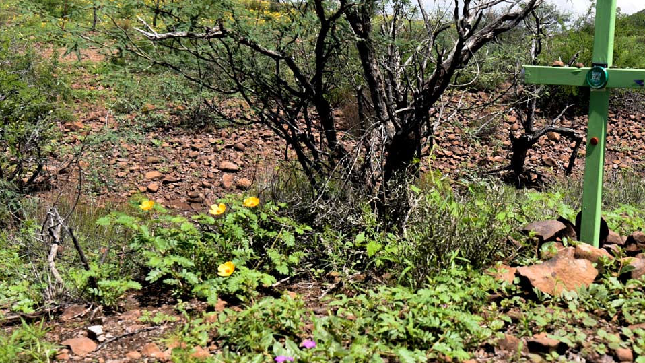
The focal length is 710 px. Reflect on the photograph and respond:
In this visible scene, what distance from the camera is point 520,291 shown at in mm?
3412

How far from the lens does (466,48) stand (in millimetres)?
3989

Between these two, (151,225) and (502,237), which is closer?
(502,237)

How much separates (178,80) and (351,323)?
293 cm

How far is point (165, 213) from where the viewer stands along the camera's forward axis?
15.6 ft

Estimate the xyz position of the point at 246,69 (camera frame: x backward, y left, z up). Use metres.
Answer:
(-4.75, 0.48, 0.74)

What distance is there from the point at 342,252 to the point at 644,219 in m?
2.20

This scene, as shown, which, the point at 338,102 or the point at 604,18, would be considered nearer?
the point at 604,18

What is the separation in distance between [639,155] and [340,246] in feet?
17.0

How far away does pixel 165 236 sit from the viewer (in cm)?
428

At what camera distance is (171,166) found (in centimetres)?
768

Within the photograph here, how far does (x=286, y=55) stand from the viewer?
174 inches

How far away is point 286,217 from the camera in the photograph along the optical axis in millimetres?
4351

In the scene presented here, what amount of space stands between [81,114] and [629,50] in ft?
24.7

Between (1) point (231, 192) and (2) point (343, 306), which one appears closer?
(2) point (343, 306)

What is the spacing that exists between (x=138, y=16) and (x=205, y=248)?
1.44 meters

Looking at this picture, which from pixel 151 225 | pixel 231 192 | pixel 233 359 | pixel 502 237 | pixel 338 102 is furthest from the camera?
pixel 338 102

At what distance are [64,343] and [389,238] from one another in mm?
1636

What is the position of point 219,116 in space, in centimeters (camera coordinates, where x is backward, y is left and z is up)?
(-490, 66, 44)

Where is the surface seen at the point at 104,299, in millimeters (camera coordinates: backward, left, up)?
(-3897, 1077, -588)

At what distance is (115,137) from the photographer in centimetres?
590

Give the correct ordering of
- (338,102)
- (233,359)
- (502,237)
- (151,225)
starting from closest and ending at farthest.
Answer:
(233,359)
(502,237)
(151,225)
(338,102)

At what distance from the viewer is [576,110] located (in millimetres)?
8690
